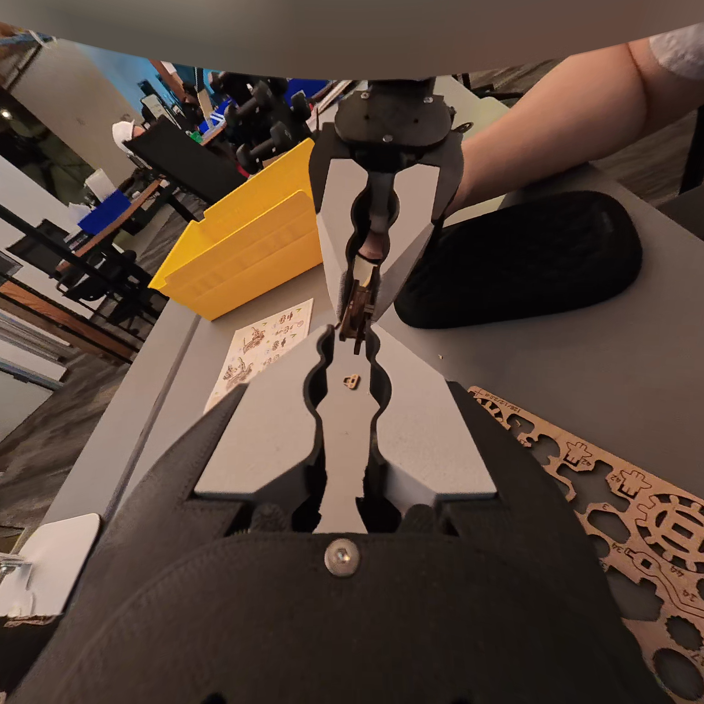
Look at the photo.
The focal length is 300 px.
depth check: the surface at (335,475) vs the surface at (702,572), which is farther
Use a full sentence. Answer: Between the surface at (335,475) and the surface at (702,572), the one lying at greater depth is the surface at (335,475).
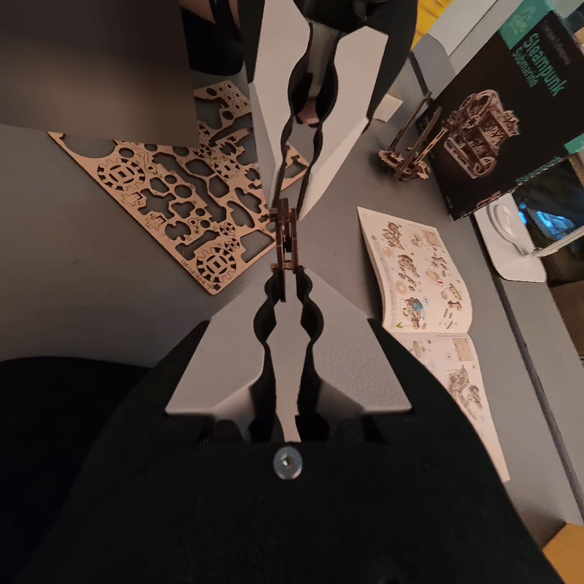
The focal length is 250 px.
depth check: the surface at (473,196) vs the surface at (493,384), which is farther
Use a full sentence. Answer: Between the surface at (473,196) and the surface at (493,384), the one lying at greater depth is the surface at (473,196).
